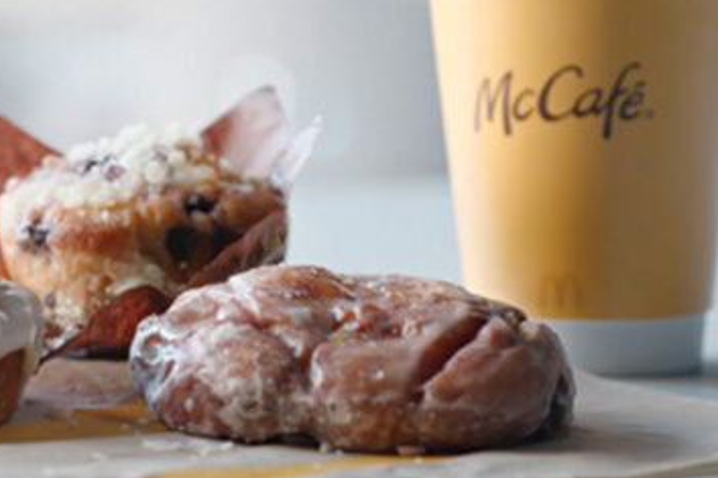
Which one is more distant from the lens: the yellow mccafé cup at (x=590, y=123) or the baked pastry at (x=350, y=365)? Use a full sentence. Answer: For the yellow mccafé cup at (x=590, y=123) versus the baked pastry at (x=350, y=365), the deeper object is the yellow mccafé cup.
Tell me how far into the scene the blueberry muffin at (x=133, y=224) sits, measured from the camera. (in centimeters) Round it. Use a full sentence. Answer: The estimated depth of the blueberry muffin at (x=133, y=224) from the camera is 74 centimeters.
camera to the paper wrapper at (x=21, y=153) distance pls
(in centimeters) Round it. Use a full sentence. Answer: Seen from the camera, the paper wrapper at (x=21, y=153) lies at a depth of 83 centimeters.
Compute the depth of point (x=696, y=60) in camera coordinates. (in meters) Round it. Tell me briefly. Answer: From the lens, point (x=696, y=60) is about 0.71 meters away.
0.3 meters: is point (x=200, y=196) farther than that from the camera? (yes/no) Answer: yes
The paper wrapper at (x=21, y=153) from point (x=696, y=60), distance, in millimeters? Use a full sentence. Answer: Measured in 3D, the distance from the paper wrapper at (x=21, y=153) to point (x=696, y=60) is 219 millimeters.
